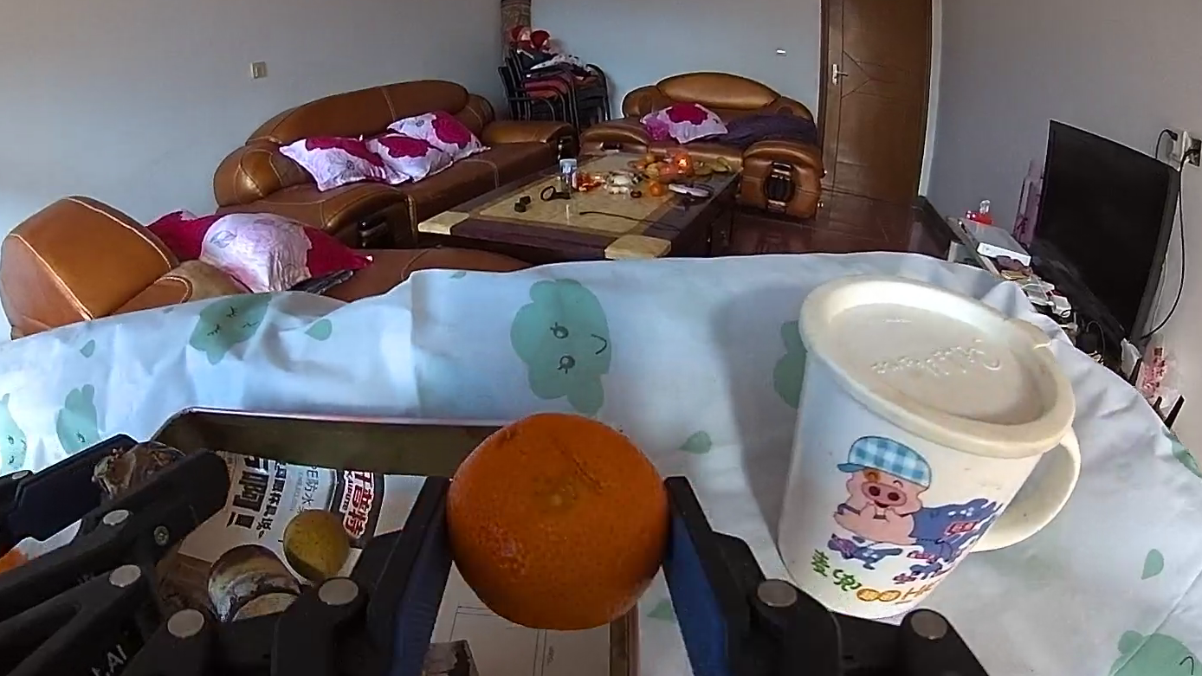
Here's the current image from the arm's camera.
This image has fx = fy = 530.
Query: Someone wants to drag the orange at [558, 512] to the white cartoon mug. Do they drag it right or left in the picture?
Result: right
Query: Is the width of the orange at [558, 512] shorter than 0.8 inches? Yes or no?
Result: no
